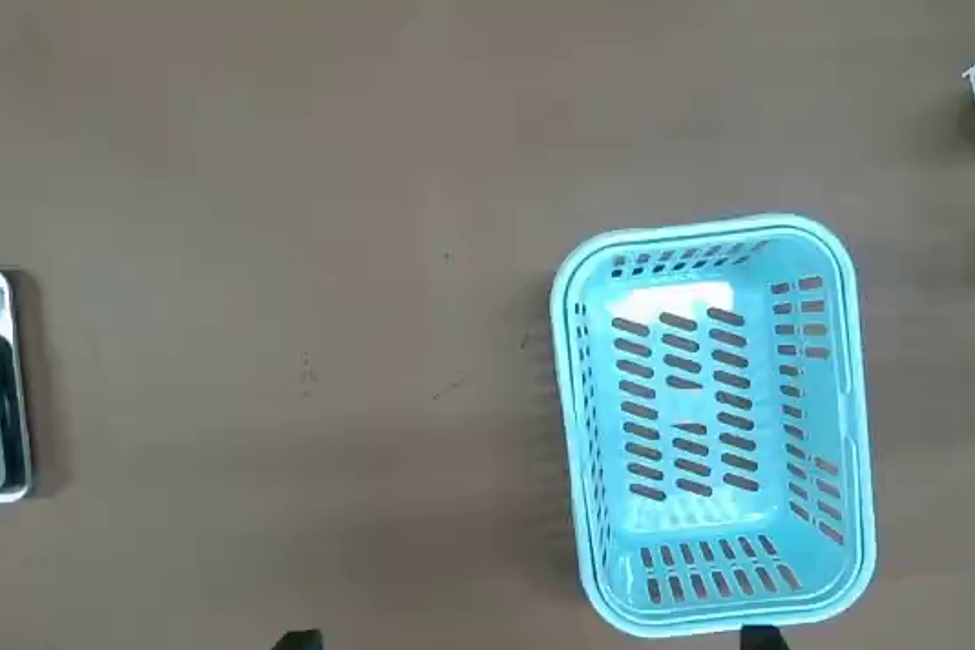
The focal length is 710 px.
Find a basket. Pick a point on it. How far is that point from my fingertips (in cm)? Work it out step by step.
Where the fingertips would meet: pixel (538, 632), depth: about 15.6 cm
Basket: pixel (712, 236), depth: about 45.9 cm
Forward = object depth - fingertip depth = 45.9 - 15.6 = 30.3 cm
Right of the fingertips: about 9.6 cm
Down from the fingertips: about -15.1 cm
Total distance = sqrt(forward^2 + right^2 + down^2) = sqrt(30.3^2 + 9.6^2 + (-15.1)^2) = 35.2 cm
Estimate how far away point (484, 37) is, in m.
0.602
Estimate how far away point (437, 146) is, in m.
0.609
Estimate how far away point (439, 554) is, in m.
0.634
